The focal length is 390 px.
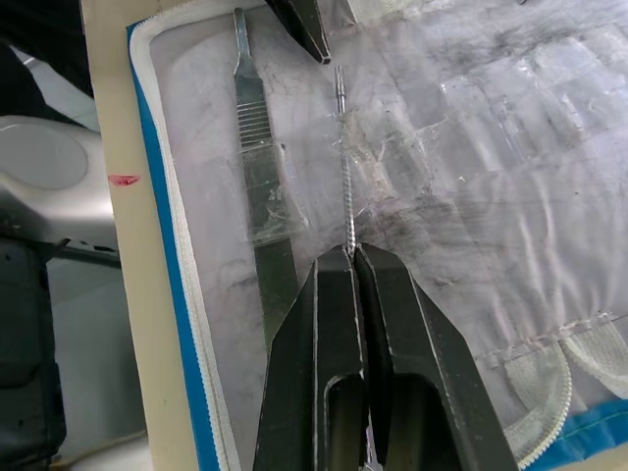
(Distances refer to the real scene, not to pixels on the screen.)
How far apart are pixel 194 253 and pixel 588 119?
11.9 cm

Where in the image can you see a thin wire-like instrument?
(343, 167)

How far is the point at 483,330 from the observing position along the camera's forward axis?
0.095 meters

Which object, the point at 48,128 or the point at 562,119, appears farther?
the point at 48,128

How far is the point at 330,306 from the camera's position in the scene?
0.231 feet

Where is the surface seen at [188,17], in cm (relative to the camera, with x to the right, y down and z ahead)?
(-4.5, -7.6, 13.8)

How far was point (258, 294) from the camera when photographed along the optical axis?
10.1 cm

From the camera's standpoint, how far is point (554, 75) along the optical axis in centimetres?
11.9

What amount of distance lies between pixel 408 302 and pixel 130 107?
118 mm

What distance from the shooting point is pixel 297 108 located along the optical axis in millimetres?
121

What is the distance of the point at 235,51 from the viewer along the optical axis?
0.131 meters

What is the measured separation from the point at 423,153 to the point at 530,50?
52mm

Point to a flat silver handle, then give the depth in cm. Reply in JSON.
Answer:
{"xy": [263, 186], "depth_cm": 11.2}

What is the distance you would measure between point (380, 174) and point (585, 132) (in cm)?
6.1

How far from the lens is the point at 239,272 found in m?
0.104

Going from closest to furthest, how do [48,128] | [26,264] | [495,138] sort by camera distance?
[495,138] → [26,264] → [48,128]

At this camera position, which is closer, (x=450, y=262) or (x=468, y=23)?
(x=450, y=262)

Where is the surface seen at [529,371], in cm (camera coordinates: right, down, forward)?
(5.1, 3.4, 9.1)

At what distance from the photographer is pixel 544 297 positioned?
97 millimetres
